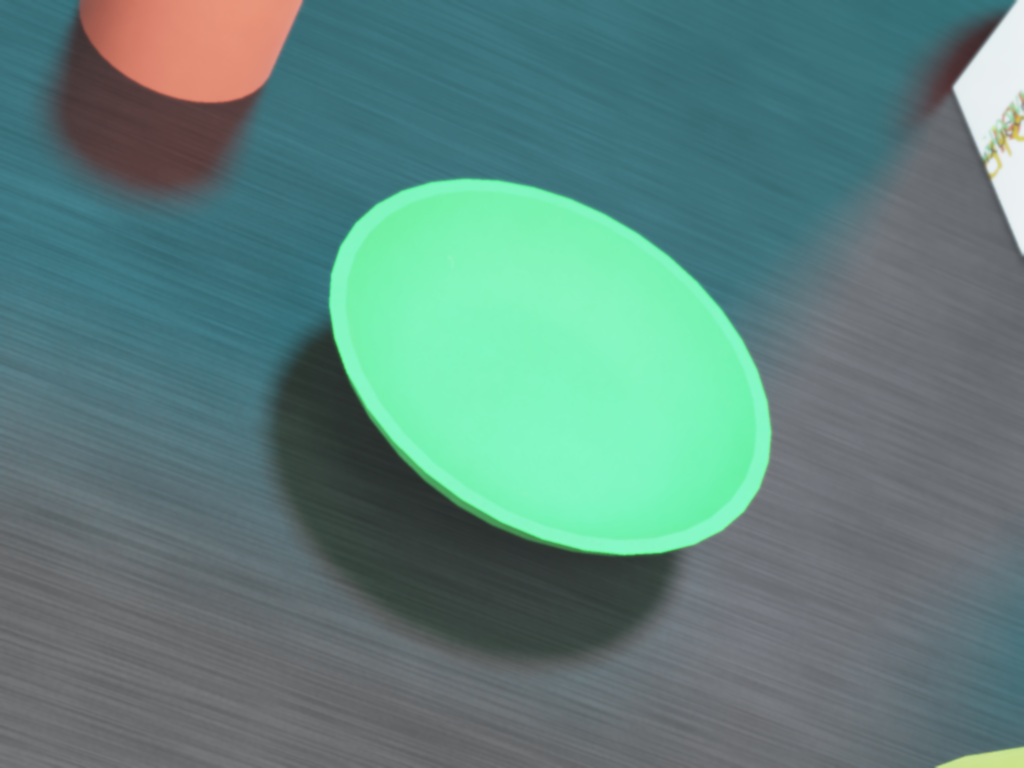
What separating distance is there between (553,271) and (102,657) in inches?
5.49

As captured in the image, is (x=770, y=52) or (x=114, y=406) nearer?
(x=114, y=406)

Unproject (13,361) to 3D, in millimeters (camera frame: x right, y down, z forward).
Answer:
(-89, -4, 376)

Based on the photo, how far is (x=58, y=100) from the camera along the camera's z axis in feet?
1.392

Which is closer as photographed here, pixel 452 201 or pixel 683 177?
pixel 452 201

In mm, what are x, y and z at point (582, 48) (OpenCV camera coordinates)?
(17, -81, 511)

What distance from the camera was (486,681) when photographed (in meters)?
0.374

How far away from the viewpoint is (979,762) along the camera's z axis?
21.6 centimetres

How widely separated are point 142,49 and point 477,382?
0.098 metres

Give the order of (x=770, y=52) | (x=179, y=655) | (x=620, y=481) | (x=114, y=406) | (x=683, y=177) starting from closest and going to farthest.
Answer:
(x=179, y=655)
(x=114, y=406)
(x=620, y=481)
(x=683, y=177)
(x=770, y=52)

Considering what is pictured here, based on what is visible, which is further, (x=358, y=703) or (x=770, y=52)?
(x=770, y=52)

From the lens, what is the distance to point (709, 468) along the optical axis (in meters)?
0.416

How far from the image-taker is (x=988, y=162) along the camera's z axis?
55.0 cm

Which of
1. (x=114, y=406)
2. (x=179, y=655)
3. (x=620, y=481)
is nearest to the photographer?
(x=179, y=655)

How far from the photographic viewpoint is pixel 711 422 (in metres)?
0.425

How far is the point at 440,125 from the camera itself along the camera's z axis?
46.9 centimetres

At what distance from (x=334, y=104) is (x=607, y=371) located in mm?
86

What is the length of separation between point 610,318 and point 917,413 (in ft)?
0.265

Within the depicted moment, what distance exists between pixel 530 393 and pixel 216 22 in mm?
98

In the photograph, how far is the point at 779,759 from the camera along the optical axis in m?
0.390

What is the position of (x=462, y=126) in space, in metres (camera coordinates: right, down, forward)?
(-0.011, -0.058, 0.472)

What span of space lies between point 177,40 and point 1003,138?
0.748 ft

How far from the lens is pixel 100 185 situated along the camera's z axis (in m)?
0.414
